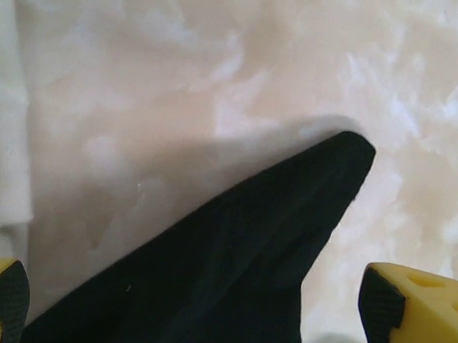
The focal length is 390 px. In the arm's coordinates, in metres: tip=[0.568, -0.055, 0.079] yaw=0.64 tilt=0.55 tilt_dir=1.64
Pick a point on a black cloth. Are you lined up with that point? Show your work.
Black cloth: pixel (204, 298)
Going straight down, the gripper lands at: (145, 227)
Gap right in the image ~ 0.019 m
Gap up in the image ~ -0.024 m
Image right, in the arm's axes = (cos(yaw), sin(yaw)) = (cos(0.64), sin(0.64)) = (0.802, 0.597)
Image up, in the arm's axes = (-sin(yaw), cos(yaw)) = (-0.597, 0.802)
Move = gap right * image right + gap up * image up = 0.019 * (0.802, 0.597) + (-0.024) * (-0.597, 0.802) = (0.030, -0.008) m
Goal = tip + move = (0.568, -0.055) + (0.030, -0.008) = (0.598, -0.063) m
Length of the move = sqrt(0.030**2 + (-0.008)**2) = 0.031 m
Lined up (within 0.02 m)? 0.031 >= 0.02, so no
